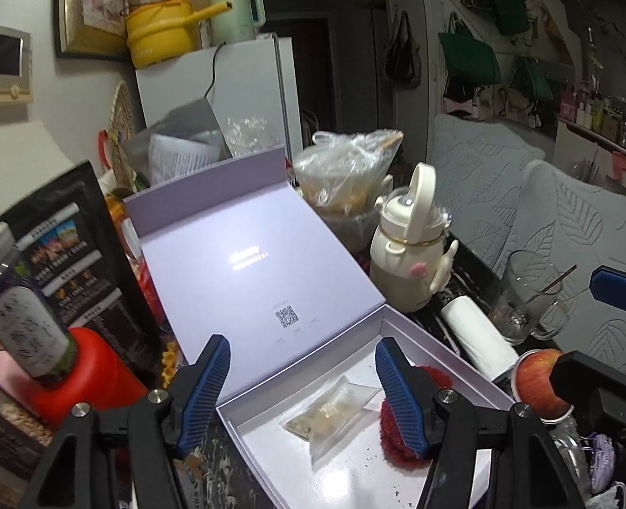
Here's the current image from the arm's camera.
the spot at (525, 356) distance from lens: 0.226 metres
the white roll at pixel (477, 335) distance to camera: 0.304 metres
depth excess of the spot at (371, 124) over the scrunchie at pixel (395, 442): 2.732 metres
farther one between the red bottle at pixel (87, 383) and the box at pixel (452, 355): The box
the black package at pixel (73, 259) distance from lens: 0.204 metres
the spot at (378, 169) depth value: 0.400 metres
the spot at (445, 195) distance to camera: 0.815 metres
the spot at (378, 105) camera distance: 2.683 metres
